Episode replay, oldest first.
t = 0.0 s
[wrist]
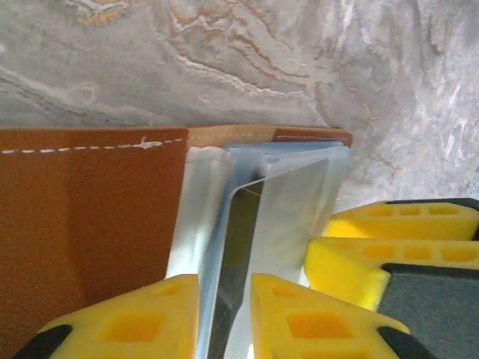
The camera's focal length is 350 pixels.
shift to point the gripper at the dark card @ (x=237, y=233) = 0.003m right, then 0.015m up
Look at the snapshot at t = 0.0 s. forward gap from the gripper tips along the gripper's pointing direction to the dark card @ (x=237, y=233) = 0.007m
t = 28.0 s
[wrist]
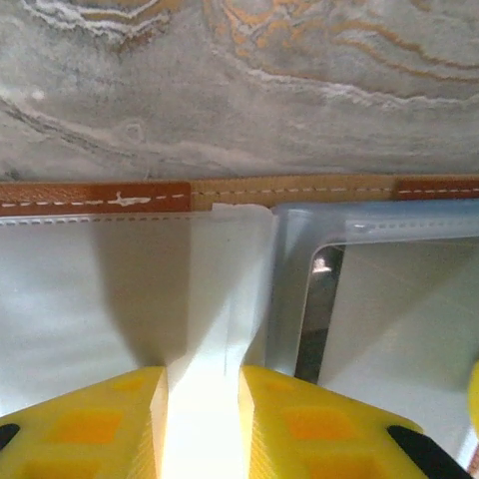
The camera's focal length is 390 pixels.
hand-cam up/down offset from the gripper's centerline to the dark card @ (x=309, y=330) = 0.015m up
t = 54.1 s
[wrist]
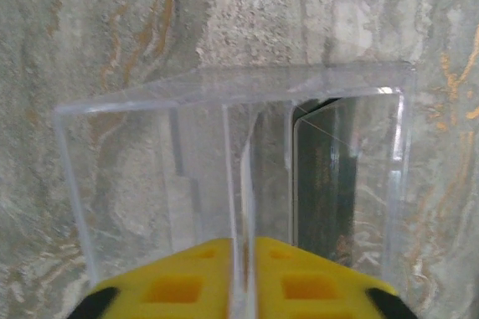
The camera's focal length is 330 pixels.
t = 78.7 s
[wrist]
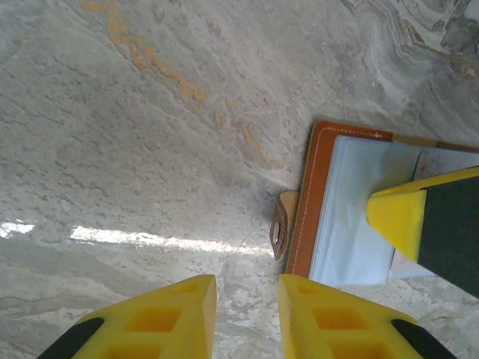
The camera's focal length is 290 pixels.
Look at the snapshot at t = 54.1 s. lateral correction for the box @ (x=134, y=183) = Left
